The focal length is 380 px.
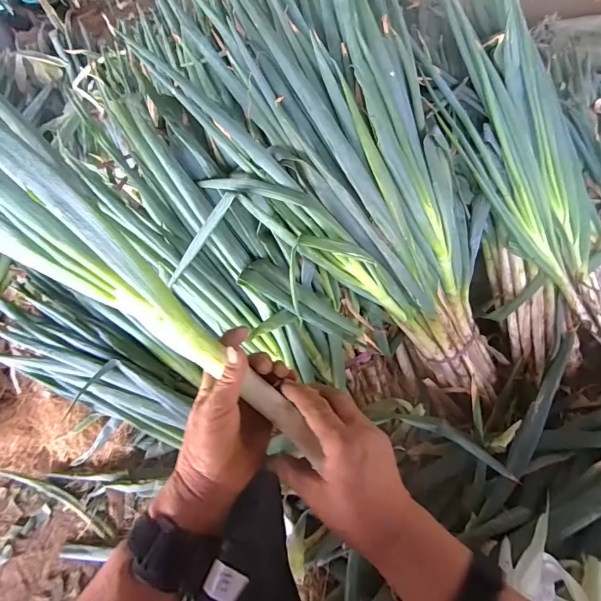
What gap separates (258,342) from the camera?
0.68 metres

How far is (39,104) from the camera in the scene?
3.205 feet

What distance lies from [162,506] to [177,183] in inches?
18.56

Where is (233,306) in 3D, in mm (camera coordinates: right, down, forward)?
(-110, 1, 679)

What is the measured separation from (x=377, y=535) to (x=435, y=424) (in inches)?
20.21

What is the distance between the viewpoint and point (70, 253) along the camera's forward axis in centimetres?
34.8

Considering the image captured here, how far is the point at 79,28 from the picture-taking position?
41.29 inches

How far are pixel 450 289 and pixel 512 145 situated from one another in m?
0.34

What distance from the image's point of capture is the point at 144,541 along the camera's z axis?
1.031 ft

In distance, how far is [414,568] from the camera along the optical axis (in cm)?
28.6

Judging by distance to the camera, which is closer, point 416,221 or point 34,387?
point 416,221

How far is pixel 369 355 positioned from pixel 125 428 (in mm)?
581

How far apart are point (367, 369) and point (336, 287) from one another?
192 mm

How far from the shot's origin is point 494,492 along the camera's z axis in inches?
26.97

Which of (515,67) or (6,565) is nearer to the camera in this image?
(515,67)

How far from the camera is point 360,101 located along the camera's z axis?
562mm

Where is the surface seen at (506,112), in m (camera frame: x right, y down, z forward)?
(0.429, -0.391, 0.688)

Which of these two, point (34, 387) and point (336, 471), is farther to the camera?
point (34, 387)

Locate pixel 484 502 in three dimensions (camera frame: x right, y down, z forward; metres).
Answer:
(0.322, 0.337, 0.679)

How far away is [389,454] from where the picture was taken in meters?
0.34

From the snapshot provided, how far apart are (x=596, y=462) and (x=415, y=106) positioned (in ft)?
2.44

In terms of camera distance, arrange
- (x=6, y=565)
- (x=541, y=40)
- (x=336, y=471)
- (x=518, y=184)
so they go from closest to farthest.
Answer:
(x=336, y=471)
(x=518, y=184)
(x=6, y=565)
(x=541, y=40)

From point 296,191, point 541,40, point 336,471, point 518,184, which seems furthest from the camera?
point 541,40
